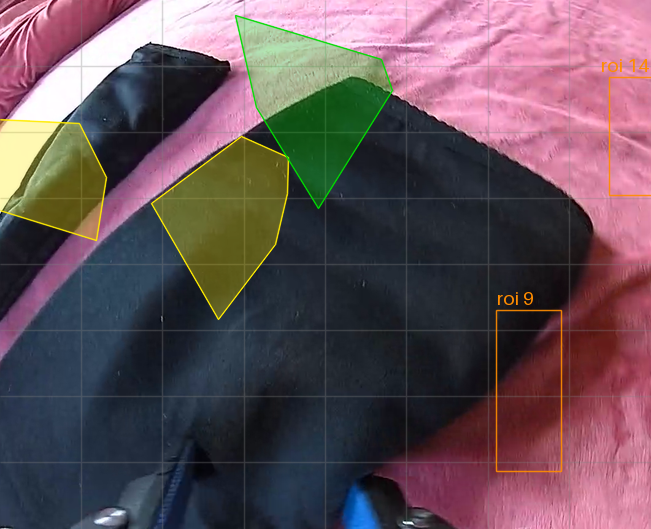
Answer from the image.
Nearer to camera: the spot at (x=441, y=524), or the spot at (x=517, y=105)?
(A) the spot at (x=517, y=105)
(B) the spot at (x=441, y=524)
(B) the spot at (x=441, y=524)

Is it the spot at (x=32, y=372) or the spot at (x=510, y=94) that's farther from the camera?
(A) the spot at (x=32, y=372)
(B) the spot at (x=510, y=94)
(B) the spot at (x=510, y=94)

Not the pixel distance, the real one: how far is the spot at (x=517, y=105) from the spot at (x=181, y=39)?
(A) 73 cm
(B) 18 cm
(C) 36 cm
(C) 36 cm

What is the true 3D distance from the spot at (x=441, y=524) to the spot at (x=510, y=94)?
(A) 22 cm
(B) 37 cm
(A) 22 cm

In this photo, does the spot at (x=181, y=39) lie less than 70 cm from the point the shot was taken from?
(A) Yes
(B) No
(A) Yes

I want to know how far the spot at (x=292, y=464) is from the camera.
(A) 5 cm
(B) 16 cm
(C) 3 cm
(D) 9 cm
(D) 9 cm

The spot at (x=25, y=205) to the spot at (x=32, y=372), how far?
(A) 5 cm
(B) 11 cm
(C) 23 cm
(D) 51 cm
(B) 11 cm

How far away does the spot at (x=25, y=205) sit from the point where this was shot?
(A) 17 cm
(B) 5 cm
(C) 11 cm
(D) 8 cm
(A) 17 cm

